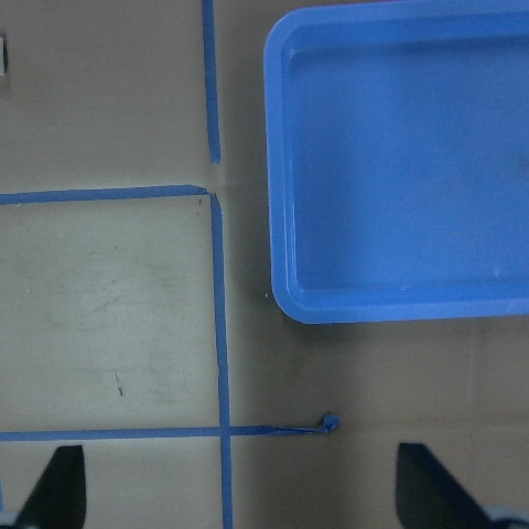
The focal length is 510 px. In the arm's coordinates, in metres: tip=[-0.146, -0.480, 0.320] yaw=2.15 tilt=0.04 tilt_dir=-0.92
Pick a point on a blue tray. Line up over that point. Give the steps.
Blue tray: pixel (410, 109)
Going straight down, the gripper lands at: (231, 286)
Error right in the image ≈ 0.160 m
Error up in the image ≈ 0.158 m
Image right, in the arm's axes = (cos(yaw), sin(yaw)) = (cos(2.15), sin(2.15)) = (-0.547, 0.837)
Image up, in the arm's axes = (-sin(yaw), cos(yaw)) = (-0.837, -0.547)
Move = error right × image right + error up × image up = 0.160 × (-0.547, 0.837) + 0.158 × (-0.837, -0.547) = (-0.220, 0.047) m
Goal = tip + move = (-0.146, -0.480) + (-0.220, 0.047) = (-0.366, -0.433) m
Distance to move = √((-0.220)² + 0.047²) = 0.225 m
Already lined up (within 0.02 m)? 0.225 ≥ 0.02, so no
